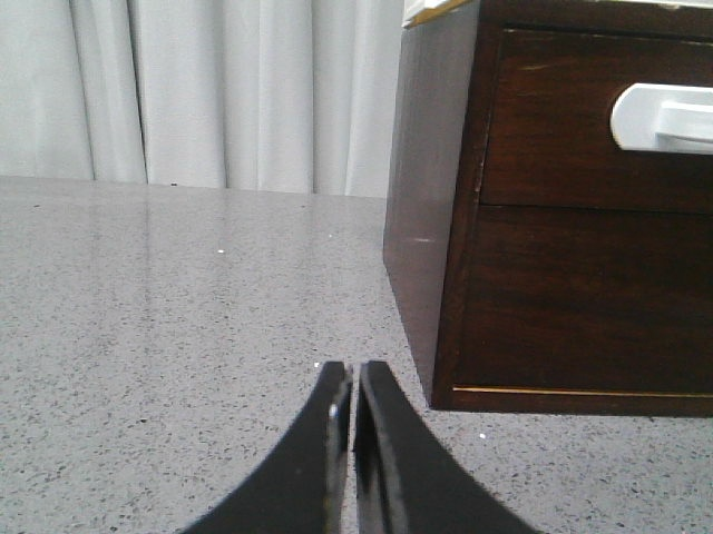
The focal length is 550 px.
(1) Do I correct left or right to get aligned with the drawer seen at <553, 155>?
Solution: Right.
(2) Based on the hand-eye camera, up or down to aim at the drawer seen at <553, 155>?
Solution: Up.
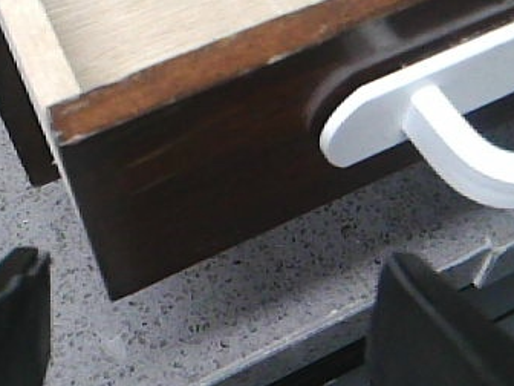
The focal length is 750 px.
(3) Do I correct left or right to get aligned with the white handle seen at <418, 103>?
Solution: Right.
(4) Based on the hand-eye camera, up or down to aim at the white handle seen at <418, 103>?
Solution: Up.
